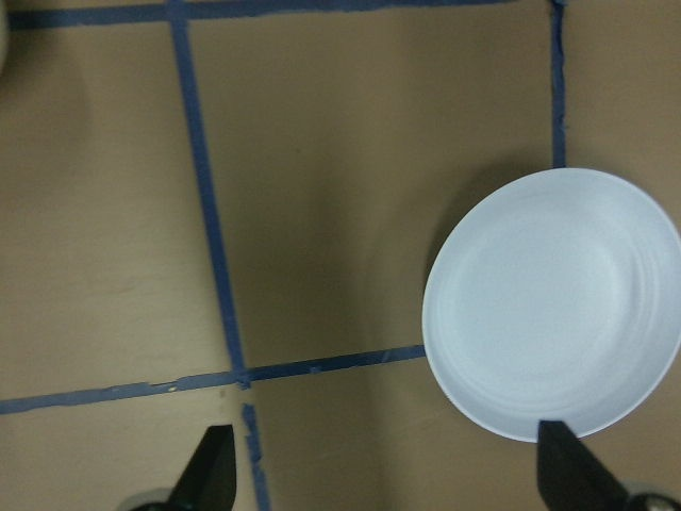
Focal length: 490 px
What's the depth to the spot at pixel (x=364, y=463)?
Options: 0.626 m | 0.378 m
0.378 m
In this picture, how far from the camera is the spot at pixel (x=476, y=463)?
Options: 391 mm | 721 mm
391 mm
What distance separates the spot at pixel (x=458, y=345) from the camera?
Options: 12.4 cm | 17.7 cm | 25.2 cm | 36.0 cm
36.0 cm
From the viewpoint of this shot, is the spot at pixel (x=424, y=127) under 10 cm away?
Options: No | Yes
No
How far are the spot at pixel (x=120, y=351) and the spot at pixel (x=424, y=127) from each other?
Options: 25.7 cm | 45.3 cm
25.7 cm
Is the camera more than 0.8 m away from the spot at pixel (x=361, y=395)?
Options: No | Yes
No
